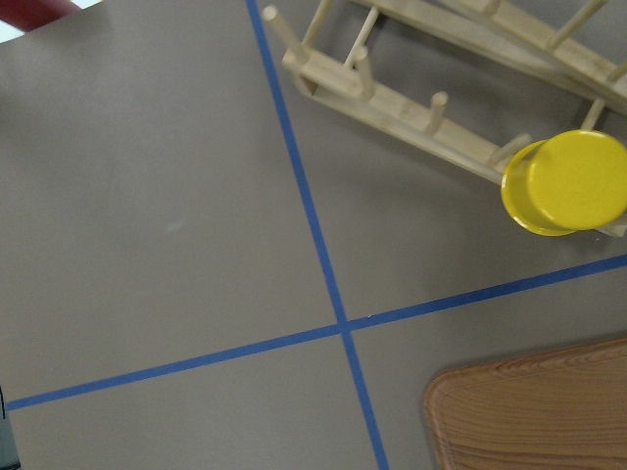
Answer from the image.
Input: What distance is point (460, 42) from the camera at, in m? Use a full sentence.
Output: In this image, the depth of point (460, 42) is roughly 0.399 metres.
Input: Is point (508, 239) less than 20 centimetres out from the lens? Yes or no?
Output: no
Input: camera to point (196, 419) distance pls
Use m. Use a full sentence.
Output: Point (196, 419) appears at a camera distance of 0.474 metres.
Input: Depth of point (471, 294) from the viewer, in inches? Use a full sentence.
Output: Point (471, 294) lies at roughly 16.5 inches from the camera.
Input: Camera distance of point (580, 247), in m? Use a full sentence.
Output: In this image, the depth of point (580, 247) is roughly 0.400 metres.
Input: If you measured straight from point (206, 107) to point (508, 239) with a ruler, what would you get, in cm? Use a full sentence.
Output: The distance of point (206, 107) from point (508, 239) is about 32.2 centimetres.
